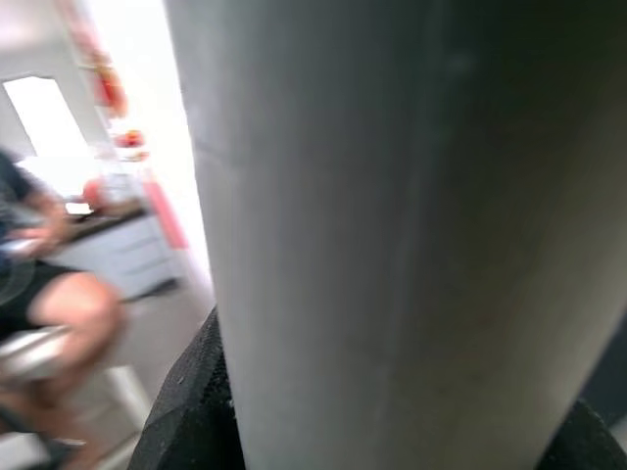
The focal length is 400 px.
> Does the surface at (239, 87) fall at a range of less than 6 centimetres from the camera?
yes
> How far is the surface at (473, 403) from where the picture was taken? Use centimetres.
5.4
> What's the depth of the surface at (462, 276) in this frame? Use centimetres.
4.4
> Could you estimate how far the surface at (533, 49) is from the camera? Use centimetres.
3.5
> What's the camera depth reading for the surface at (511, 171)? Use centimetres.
3.8
